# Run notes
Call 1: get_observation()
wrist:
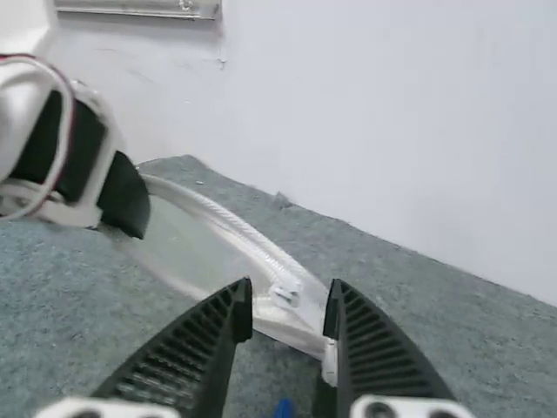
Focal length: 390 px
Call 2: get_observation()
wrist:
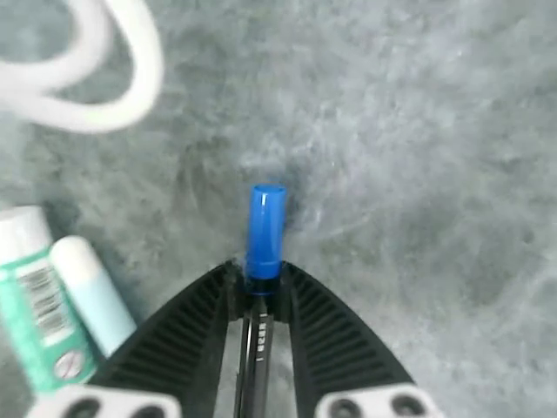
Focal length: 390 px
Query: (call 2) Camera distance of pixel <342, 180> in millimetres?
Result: 123 mm
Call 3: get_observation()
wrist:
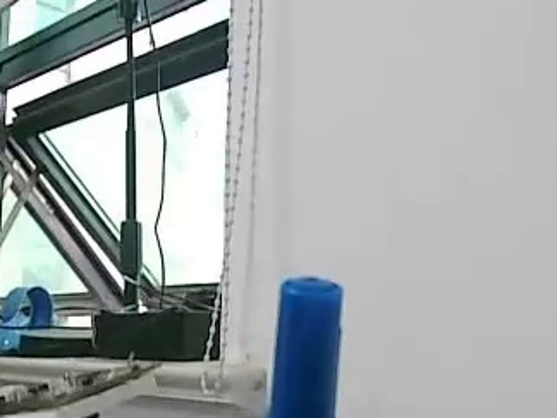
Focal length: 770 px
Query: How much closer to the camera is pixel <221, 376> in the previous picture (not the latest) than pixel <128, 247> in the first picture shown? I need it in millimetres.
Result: 48 mm
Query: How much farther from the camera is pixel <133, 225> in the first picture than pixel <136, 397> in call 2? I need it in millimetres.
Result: 103 mm
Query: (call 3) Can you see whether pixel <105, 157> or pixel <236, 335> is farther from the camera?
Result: pixel <105, 157>
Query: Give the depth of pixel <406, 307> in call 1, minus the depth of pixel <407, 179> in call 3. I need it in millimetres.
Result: -208 mm
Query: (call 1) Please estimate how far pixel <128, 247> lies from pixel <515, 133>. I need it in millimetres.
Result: 337 mm
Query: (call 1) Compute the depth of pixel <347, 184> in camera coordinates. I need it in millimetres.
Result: 485 mm
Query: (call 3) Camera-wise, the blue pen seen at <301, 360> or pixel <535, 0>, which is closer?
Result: the blue pen seen at <301, 360>
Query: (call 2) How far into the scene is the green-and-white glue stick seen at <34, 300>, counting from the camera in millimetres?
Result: 123 mm
